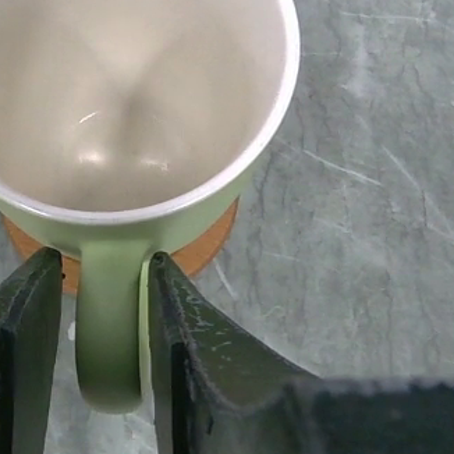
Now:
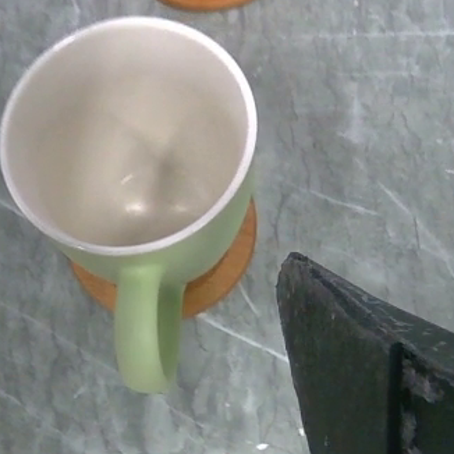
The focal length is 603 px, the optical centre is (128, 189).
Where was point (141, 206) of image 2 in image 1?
[100, 156]
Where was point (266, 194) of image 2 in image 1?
hidden
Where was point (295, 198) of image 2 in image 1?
[286, 158]
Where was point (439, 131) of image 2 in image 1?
out of view
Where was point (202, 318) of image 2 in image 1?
hidden
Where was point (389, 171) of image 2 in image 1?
[396, 134]
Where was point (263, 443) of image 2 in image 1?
out of view
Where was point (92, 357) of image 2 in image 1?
hidden
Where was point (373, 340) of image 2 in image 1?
on the gripper
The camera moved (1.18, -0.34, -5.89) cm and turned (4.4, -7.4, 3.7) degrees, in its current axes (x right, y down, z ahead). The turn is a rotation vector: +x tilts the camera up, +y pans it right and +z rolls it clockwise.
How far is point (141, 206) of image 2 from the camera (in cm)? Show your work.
Match in image 1: (100, 156)
Lens distortion: small
Without the rotation = (100, 156) rotated by (-4.4, 7.4, -3.7) degrees = (177, 202)
Parallax in x = 177 - 141 = 36 px
Pixels from centre = 177 - 128 = 49 px
Depth = (focal length · move right - pixels from centre · move ahead) / parallax = (603 · 1.18 - 49 · (-5.89)) / 36 = (711.54 - (-288.61)) / 36 = 1000.15 / 36 = 27.8 cm
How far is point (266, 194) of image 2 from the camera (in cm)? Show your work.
Match in image 1: hidden, so can't triangulate
Depth ≈ 28.4 cm
